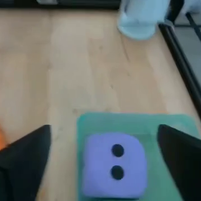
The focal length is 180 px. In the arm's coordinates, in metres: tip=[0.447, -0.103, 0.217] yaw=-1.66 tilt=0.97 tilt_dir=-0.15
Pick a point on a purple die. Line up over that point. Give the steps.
Purple die: at (113, 163)
Where the gripper would land: (86, 180)
Offset right in the image ≈ 0.031 m
Offset up in the image ≈ 0.019 m
Image right, in the arm's axes = (cos(yaw), sin(yaw)) = (cos(-1.66), sin(-1.66)) = (-0.089, -0.996)
Image up, in the arm's axes = (-sin(yaw), cos(yaw)) = (0.996, -0.089)
Move = offset right × image right + offset up × image up = 0.031 × (-0.089, -0.996) + 0.019 × (0.996, -0.089) = (0.016, -0.033) m
Target = tip + move = (0.447, -0.103) + (0.016, -0.033) = (0.463, -0.136) m
Length of the move = √(0.016² + (-0.033)²) = 0.037 m
Lined up to begin with (within 0.02 m)? 0.037 ≥ 0.02, so no
